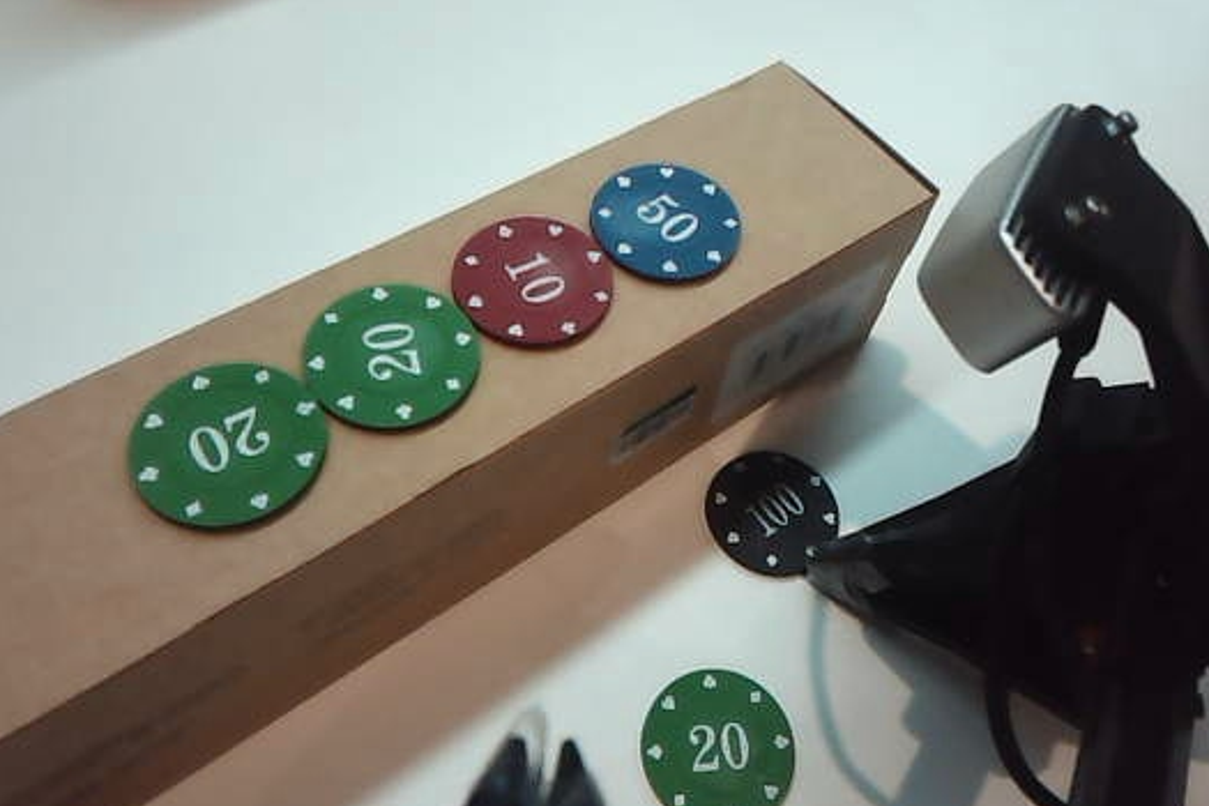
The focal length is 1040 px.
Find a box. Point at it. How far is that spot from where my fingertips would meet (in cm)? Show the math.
Where the fingertips would meet: at (536, 783), depth ≈ 9.5 cm
Box: at (44, 579), depth ≈ 19.9 cm
Forward = object depth - fingertip depth = 19.9 - 9.5 = 10.4 cm
Right of the fingertips ≈ -10.3 cm
Down from the fingertips ≈ 0.3 cm
Distance = √(forward² + right² + down²) = √(10.4² + (-10.3)² + 0.3²) = 14.6 cm
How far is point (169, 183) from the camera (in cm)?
34.0
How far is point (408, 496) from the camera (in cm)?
21.8
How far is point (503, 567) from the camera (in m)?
0.277
